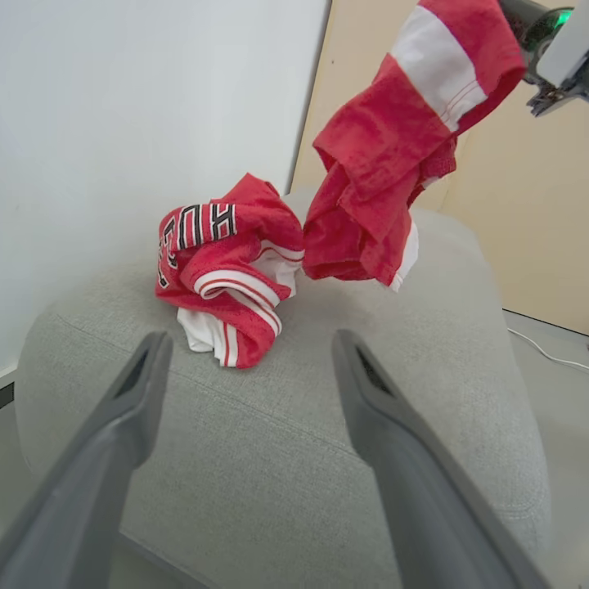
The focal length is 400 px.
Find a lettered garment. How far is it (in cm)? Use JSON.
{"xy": [224, 270], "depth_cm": 36.1}
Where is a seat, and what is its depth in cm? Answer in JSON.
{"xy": [289, 466], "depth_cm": 33.1}
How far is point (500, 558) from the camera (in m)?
0.05
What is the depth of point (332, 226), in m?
0.38
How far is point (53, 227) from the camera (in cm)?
68.5
